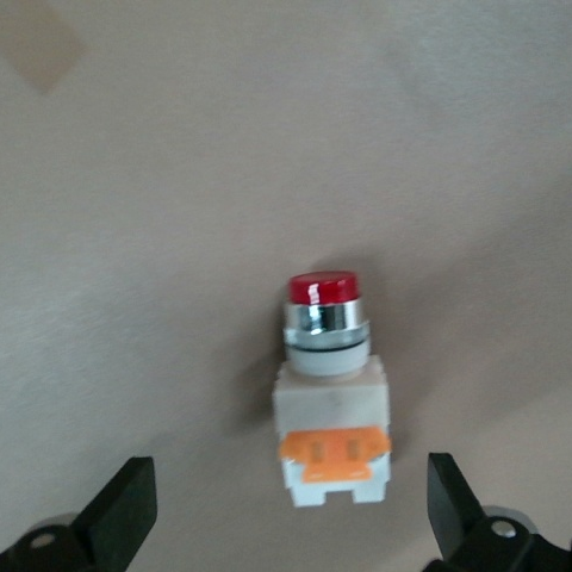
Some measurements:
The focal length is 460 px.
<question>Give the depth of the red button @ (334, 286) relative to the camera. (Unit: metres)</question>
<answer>approximately 0.148 m</answer>
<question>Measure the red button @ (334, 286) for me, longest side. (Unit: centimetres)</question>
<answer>approximately 2.2 cm</answer>
